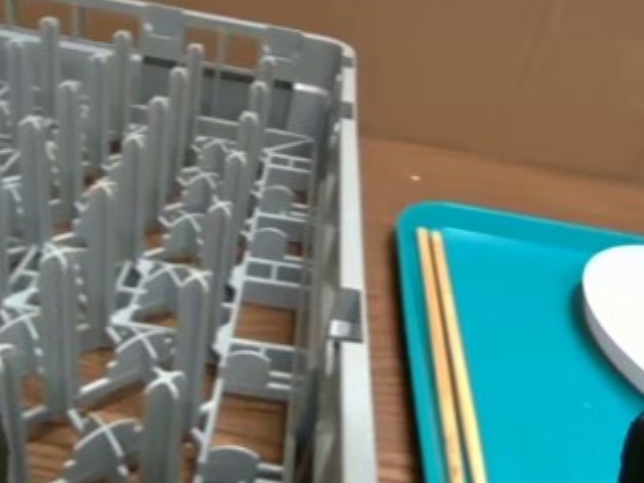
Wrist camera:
Suppose the image is mirrored across its vertical midline. Is the teal tray at (559, 404) then right or left of centre?
(A) left (B) right
(A)
Does moving the dish rack at (22, 200) to the image centre require increasing its x-coordinate?
(A) no (B) yes
(B)
